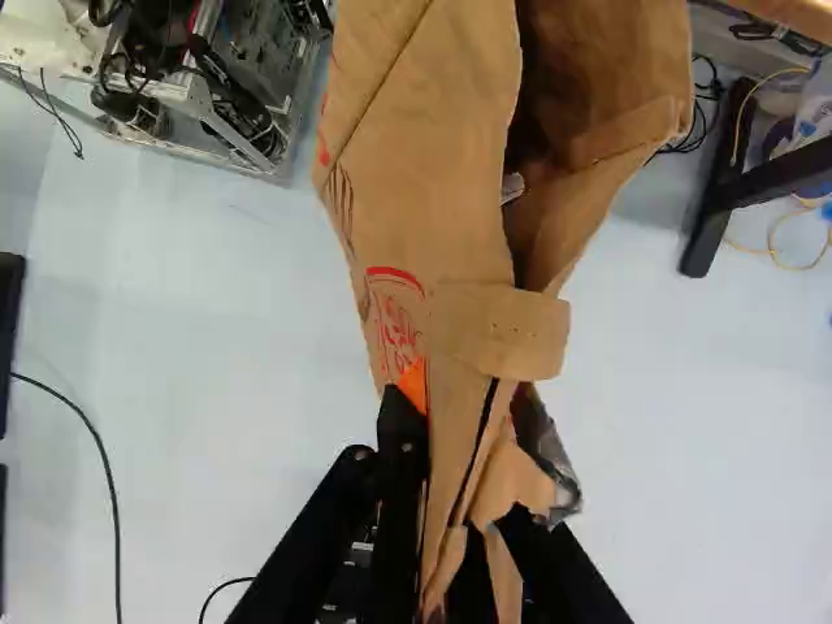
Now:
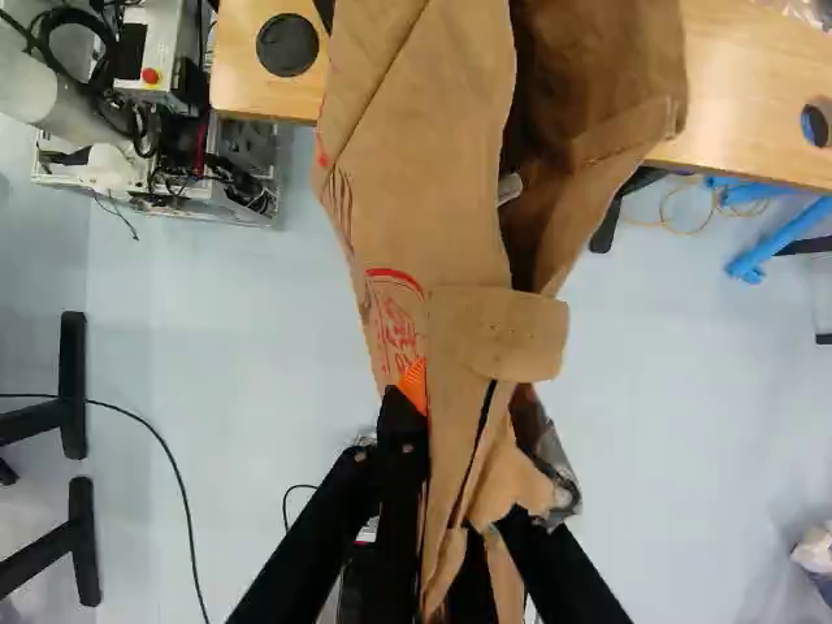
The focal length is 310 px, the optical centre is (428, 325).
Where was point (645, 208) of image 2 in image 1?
[751, 231]
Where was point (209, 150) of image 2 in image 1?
[199, 29]
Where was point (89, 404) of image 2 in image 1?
[13, 378]
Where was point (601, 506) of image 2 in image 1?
[639, 593]
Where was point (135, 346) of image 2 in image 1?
[80, 308]
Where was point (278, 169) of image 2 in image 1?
[296, 103]
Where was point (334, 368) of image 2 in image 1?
[329, 374]
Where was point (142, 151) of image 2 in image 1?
[97, 15]
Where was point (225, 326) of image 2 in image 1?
[196, 300]
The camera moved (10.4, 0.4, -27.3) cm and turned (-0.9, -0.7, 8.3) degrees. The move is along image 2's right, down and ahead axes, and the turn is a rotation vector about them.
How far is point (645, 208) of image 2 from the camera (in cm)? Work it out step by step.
Match in image 1: (751, 231)
Lens distortion: too large to triangulate
Estimated depth ≈ 115.3 cm
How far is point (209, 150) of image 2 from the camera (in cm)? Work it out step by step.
Match in image 1: (199, 29)
Lens distortion: too large to triangulate
Estimated depth ≈ 73.9 cm
